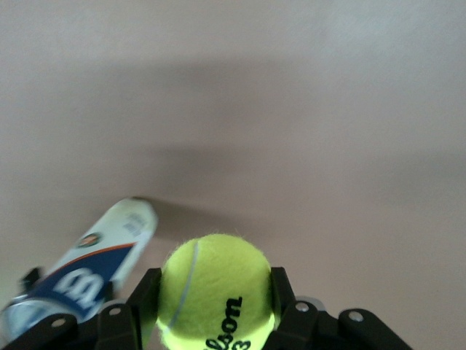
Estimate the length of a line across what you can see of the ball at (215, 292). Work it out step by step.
True size: about 5.4 cm
Endpoints: (159, 292), (271, 292)
Size in the image = 271 - 159 = 112 px
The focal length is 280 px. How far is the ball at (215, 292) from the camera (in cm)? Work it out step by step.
Distance = focal length * true size / size in the image = 280 * 5.4 / 112 = 13.5 cm
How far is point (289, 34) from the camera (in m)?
0.312
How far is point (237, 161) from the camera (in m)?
0.383
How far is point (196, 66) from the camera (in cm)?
34.1
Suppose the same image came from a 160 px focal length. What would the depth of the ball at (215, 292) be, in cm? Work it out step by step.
Distance = focal length * true size / size in the image = 160 * 5.4 / 112 = 7.7 cm
